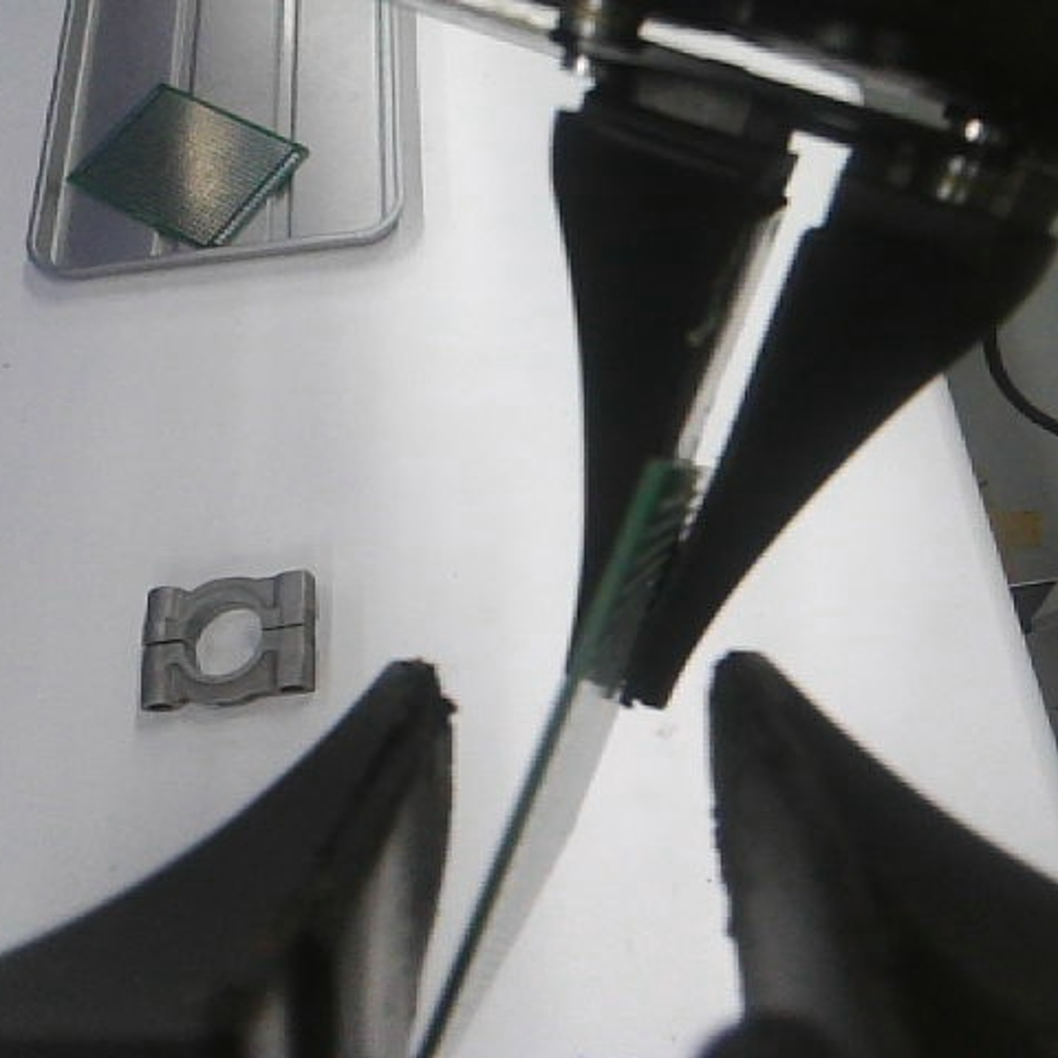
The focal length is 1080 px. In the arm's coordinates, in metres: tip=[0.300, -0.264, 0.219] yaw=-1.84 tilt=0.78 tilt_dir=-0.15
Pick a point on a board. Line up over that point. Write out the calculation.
Board: at (635, 560)
Going straight down, the gripper lands at: (629, 899)
Gap right in the picture: about 0.008 m
Gap up in the picture: about 0.028 m
Picture right, in the arm's axes = (cos(yaw), sin(yaw)) = (cos(-1.84), sin(-1.84)) = (-0.266, -0.964)
Picture up, in the arm's axes = (-sin(yaw), cos(yaw)) = (0.964, -0.266)
Move = gap right * picture right + gap up * picture up = 0.008 * (-0.266, -0.964) + 0.028 * (0.964, -0.266) = (0.025, -0.015) m
Goal = tip + move = (0.300, -0.264) + (0.025, -0.015) = (0.325, -0.279) m
Length of the move = sqrt(0.025^2 + (-0.015)^2) = 0.029 m
Already lined up (within 0.02 m)? 0.029 >= 0.02, so no
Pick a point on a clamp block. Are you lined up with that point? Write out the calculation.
Clamp block: at (232, 644)
Going straight down, the gripper lands at: (629, 899)
Gap right in the picture: about -0.125 m
Gap up in the picture: about 0.073 m
Picture right, in the arm's axes = (cos(yaw), sin(yaw)) = (cos(-1.84), sin(-1.84)) = (-0.266, -0.964)
Picture up, in the arm's axes = (-sin(yaw), cos(yaw)) = (0.964, -0.266)
Move = gap right * picture right + gap up * picture up = -0.125 * (-0.266, -0.964) + 0.073 * (0.964, -0.266) = (0.104, 0.101) m
Goal = tip + move = (0.300, -0.264) + (0.104, 0.101) = (0.404, -0.163) m
Length of the move = sqrt(0.104^2 + 0.101^2) = 0.145 m
Lined up (within 0.02 m)? 0.145 >= 0.02, so no
